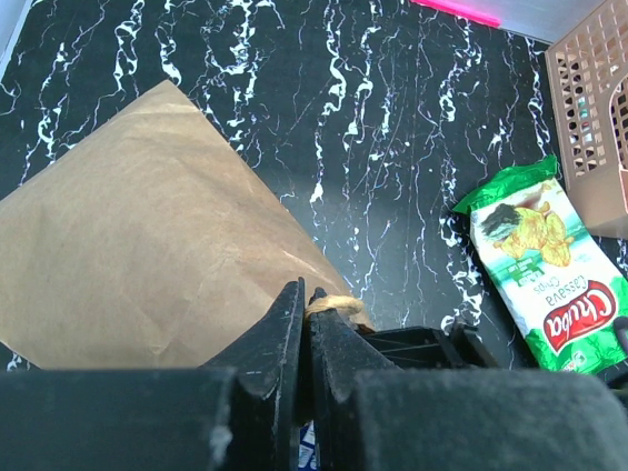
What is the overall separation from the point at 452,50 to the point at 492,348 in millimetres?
447

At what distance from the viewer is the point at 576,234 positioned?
0.607m

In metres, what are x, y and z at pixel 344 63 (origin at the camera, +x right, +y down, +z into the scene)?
(0.042, -0.242, 0.615)

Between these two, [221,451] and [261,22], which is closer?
[221,451]

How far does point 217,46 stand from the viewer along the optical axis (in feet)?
1.878

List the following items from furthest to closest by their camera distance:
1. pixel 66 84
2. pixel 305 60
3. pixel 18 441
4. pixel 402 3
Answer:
pixel 402 3
pixel 305 60
pixel 66 84
pixel 18 441

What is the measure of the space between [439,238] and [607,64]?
13.84 inches

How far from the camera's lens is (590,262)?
0.594 metres

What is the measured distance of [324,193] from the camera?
21.70 inches

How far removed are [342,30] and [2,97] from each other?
0.443 meters

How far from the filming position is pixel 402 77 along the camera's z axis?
635mm

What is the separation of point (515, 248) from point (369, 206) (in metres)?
0.201

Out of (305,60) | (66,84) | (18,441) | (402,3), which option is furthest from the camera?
(402,3)

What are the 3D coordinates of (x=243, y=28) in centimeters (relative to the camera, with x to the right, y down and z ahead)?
(-9.5, -28.1, 59.0)

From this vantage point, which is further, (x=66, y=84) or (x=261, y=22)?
(x=261, y=22)

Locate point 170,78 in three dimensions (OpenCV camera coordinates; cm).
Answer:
(-18.0, -19.7, 54.3)

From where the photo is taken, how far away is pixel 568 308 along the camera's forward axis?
0.559m

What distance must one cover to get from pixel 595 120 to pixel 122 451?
2.449ft

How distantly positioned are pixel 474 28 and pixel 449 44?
0.064 metres

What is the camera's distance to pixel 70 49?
521mm

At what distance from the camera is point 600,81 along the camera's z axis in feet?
2.025

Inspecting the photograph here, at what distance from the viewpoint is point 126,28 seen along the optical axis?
54.7 cm
